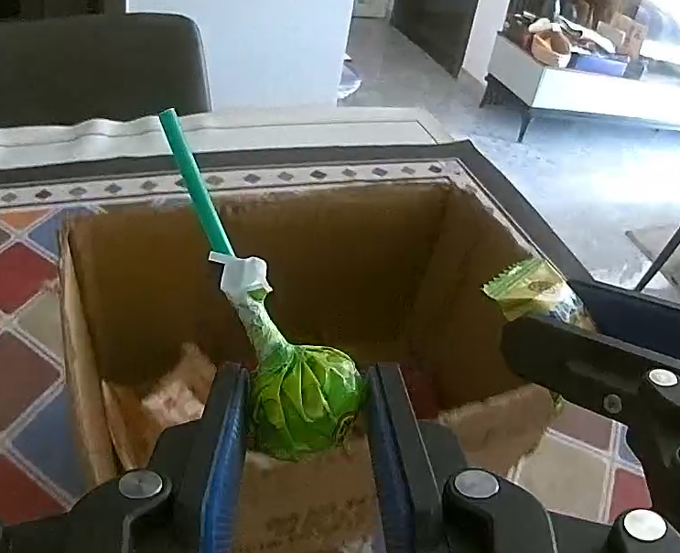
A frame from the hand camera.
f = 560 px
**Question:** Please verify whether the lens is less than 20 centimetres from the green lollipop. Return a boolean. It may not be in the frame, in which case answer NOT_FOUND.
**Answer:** True

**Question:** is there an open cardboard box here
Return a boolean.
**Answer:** True

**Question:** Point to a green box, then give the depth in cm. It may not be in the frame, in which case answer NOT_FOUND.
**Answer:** NOT_FOUND

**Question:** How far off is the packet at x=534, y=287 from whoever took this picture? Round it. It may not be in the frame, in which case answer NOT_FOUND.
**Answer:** 15 centimetres

